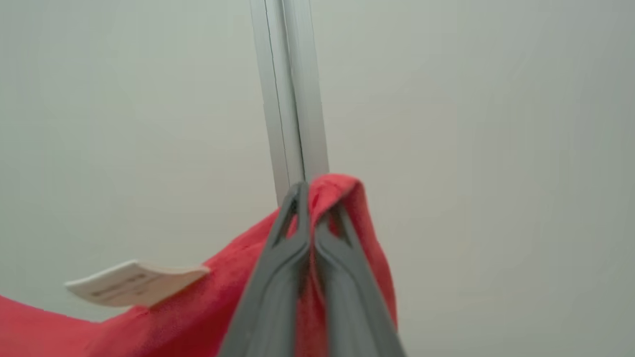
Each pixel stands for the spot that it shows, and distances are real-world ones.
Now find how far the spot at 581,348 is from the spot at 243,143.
47.2 centimetres
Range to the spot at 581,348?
40.1 centimetres
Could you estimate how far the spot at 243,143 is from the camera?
45.3 centimetres
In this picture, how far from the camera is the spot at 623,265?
38.1 centimetres
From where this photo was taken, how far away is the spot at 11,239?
55.4 centimetres
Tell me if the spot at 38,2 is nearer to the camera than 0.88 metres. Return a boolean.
true
